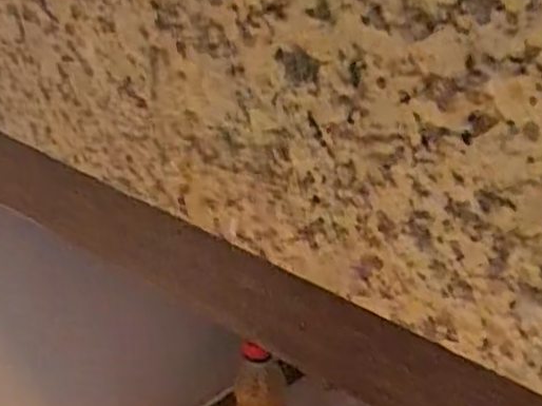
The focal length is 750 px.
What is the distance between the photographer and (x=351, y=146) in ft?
0.644

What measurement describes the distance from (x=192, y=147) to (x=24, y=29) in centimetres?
9.9

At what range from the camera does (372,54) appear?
0.595 ft

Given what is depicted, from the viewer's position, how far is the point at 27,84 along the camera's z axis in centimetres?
31.2

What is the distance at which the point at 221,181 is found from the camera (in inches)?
9.57

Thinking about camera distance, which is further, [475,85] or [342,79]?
[342,79]

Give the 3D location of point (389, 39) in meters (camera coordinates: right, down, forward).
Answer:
(0.028, -0.038, 0.176)

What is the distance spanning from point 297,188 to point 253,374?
1.715ft

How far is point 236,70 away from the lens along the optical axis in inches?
8.59

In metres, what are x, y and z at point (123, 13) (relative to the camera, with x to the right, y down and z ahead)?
(-0.046, -0.060, 0.246)

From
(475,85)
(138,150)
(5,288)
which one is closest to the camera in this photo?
(475,85)

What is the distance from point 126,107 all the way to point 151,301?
2.290 ft

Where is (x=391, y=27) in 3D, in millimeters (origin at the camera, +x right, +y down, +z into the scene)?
(28, -40, 175)

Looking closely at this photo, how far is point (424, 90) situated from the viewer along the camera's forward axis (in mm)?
174

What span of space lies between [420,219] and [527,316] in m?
0.036

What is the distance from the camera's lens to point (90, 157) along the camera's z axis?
11.73 inches

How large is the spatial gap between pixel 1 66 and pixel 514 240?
0.235 metres

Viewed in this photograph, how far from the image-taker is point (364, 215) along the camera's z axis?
20.3 cm

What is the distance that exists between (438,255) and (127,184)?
0.139 meters

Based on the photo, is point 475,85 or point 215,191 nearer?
point 475,85

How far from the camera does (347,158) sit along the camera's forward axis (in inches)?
7.83

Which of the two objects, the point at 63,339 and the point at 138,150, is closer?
the point at 138,150

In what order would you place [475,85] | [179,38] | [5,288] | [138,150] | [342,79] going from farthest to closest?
[5,288] → [138,150] → [179,38] → [342,79] → [475,85]
